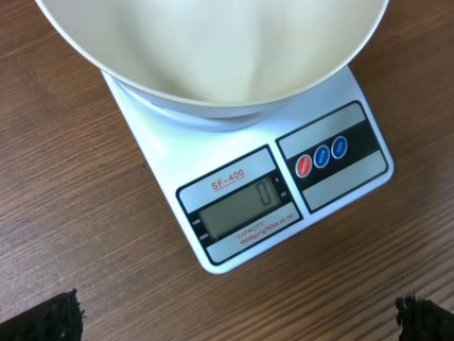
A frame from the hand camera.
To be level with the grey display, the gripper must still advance 5.1 inches.
